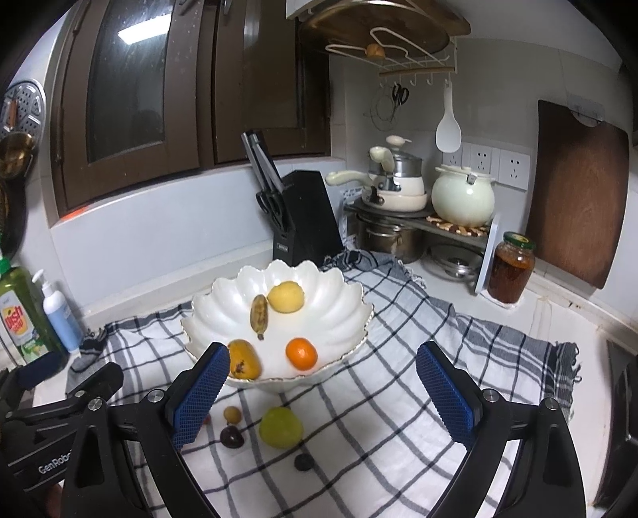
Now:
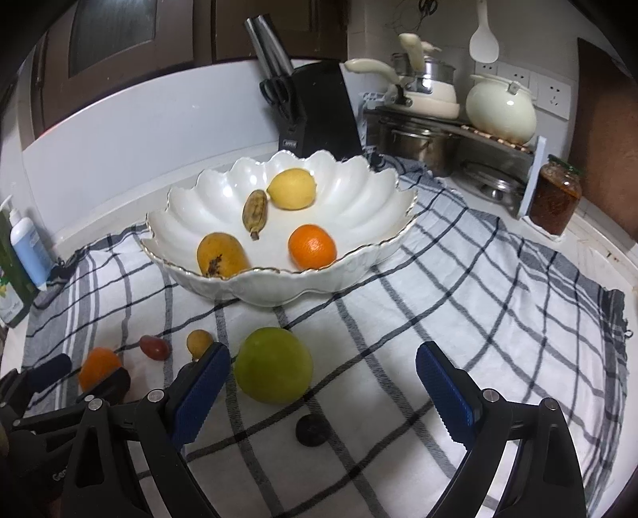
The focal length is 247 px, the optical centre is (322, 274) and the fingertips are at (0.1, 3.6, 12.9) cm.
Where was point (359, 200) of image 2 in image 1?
[335, 307]
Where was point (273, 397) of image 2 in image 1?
[281, 444]
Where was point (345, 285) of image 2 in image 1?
[324, 378]
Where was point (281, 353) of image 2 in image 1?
[285, 420]
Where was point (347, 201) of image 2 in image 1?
[326, 307]
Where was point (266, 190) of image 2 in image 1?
[266, 297]
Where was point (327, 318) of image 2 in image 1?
[312, 397]
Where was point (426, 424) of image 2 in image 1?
[372, 460]
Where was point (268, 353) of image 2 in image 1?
[278, 420]
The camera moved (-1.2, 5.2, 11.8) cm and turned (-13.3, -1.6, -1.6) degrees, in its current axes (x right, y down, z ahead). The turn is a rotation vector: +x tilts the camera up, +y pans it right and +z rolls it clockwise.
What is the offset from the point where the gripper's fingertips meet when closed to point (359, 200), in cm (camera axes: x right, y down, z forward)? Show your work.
Match in image 1: (335, 307)
Lens distortion: small
Corrected for the turn = (335, 307) rotated by (13.3, 1.6, 1.6) degrees = (342, 250)
Disparity in y = 250 − 200 = 50 px
Pixels from centre = 250 − 274 = -24 px
Depth = (focal length × move down − pixels from centre × move ahead) ÷ disparity = (247 × 5.2 − (-24) × 11.8) ÷ 50 = (1284.4 − (-283.2)) ÷ 50 = 1567.6 ÷ 50 = 31.4 cm
Right of the camera ≈ 4.9 cm
Down from the camera ≈ -9.8 cm
From the fingertips = (right, down, depth) − fingertips = (4.9, -9.8, 31.4) − (0.1, 3.6, 12.9) = (4.8, -13.4, 18.5) cm
Would closing now pinch that exact spot? no
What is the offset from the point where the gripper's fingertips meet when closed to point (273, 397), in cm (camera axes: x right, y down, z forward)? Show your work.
Match in image 1: (281, 444)
Lens distortion: too large to triangulate
Depth ≈ 12.6 cm
Right of the camera ≈ -2.8 cm
Down from the camera ≈ 7.0 cm
From the fingertips = (right, down, depth) − fingertips = (-2.8, 7.0, 12.6) − (0.1, 3.6, 12.9) = (-2.9, 3.4, -0.3) cm
Would closing now pinch that exact spot? no
